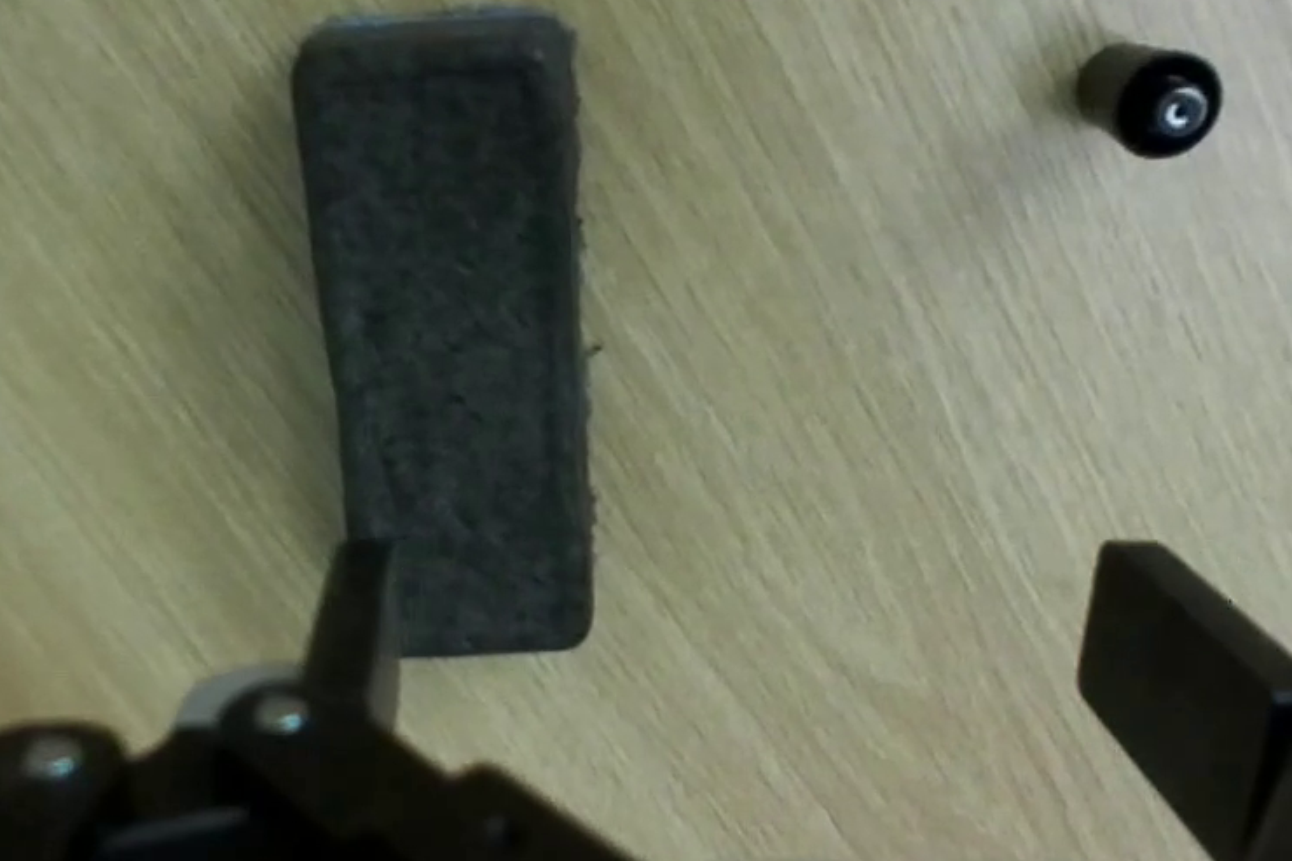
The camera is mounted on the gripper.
<question>Give me the direct distance from the eraser at x=451, y=320 to the small black cylinder at x=1149, y=103.
[a] 12.6 cm
[b] 4.1 cm
[c] 7.2 cm</question>
<answer>[a] 12.6 cm</answer>
<question>What's the distance to the small black cylinder from the camera position?
[a] 21.8 cm
[b] 14.6 cm
[c] 6.5 cm
[d] 9.8 cm</question>
<answer>[a] 21.8 cm</answer>
<question>What would you say the width of the eraser is?
[a] 4.8 cm
[b] 7.4 cm
[c] 11.5 cm</question>
<answer>[a] 4.8 cm</answer>
<question>Length of the eraser (longest side)?
[a] 12.8 cm
[b] 22.6 cm</question>
<answer>[a] 12.8 cm</answer>
